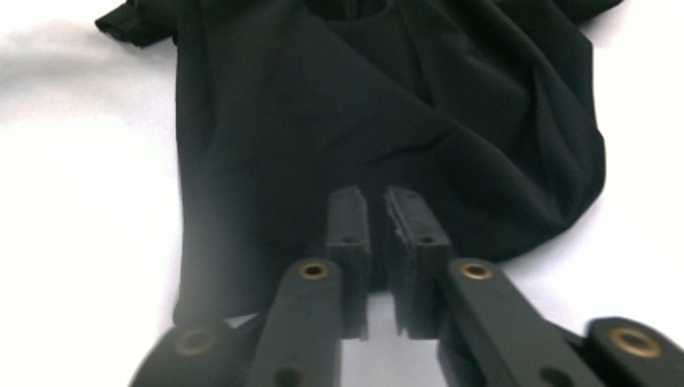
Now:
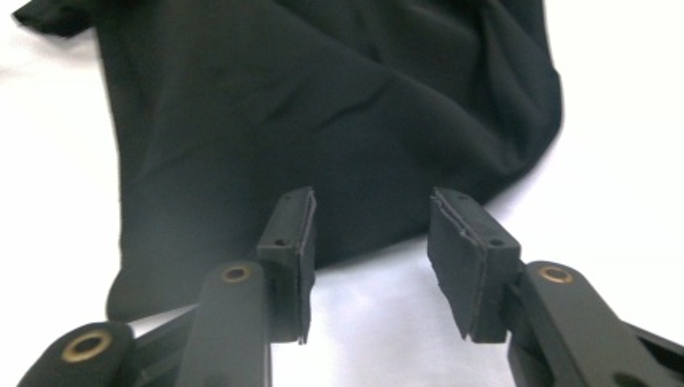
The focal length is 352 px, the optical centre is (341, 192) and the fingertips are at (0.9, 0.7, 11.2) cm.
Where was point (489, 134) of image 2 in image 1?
[534, 187]
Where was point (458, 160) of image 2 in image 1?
[504, 208]
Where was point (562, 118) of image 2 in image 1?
[604, 180]
